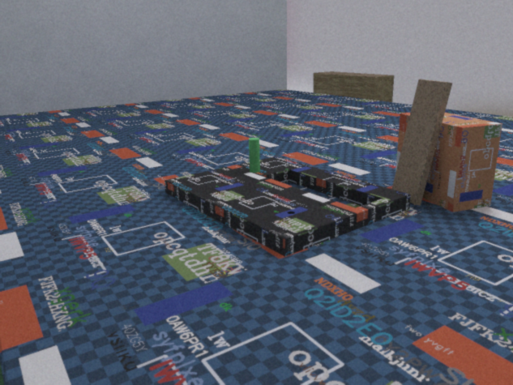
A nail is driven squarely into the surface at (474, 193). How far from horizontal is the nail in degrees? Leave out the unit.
0

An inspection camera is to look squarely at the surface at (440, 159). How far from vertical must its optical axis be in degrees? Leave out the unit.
90

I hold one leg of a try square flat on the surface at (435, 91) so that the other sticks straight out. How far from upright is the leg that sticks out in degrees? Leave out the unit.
79

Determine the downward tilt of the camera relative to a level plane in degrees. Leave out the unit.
19

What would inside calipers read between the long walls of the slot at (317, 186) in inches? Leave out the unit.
1.6

